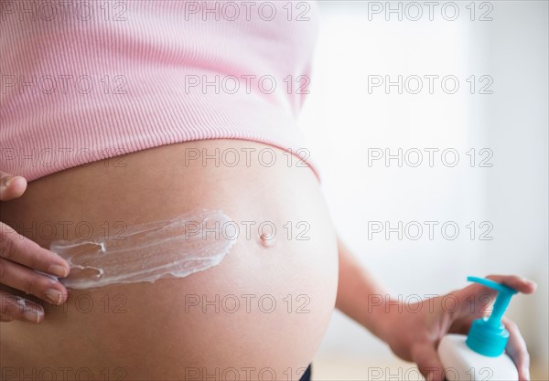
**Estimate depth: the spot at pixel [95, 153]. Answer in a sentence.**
The camera is 57.5cm from the spot at pixel [95, 153].

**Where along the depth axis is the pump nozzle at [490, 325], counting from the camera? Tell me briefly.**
62.8cm or so.

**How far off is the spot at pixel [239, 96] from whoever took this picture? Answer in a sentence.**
I'd say 64.9cm.

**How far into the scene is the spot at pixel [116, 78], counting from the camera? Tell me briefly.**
61.1cm or so.

